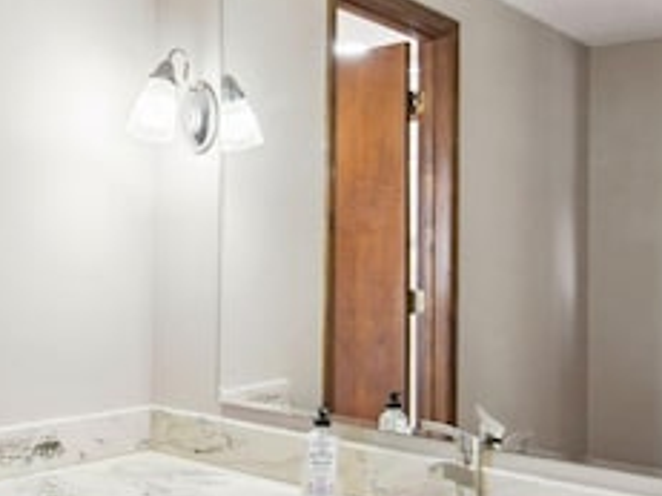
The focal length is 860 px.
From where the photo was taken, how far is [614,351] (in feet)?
5.03

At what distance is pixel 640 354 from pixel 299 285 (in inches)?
26.9

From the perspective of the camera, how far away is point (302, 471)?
1.77m

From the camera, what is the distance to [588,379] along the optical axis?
1542 mm

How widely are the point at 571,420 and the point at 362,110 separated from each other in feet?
2.32

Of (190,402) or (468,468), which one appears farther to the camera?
(190,402)

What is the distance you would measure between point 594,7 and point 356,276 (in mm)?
669

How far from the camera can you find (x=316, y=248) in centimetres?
186

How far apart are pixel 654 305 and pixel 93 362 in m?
1.16

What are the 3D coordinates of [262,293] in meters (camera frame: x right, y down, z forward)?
(-0.16, 0.10, 1.92)

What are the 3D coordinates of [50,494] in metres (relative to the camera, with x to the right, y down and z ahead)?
(-0.56, 0.49, 1.63)

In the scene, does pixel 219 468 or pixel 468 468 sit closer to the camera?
pixel 468 468

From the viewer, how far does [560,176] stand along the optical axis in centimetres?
159

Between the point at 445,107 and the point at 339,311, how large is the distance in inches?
18.6

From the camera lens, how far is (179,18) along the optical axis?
2013mm

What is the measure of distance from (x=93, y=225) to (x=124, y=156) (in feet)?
0.62

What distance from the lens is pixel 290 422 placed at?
187 centimetres

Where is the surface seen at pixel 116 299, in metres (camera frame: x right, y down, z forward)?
(-0.51, 0.12, 1.97)

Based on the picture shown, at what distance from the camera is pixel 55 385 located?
6.02ft

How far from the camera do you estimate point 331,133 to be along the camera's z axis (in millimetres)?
1829
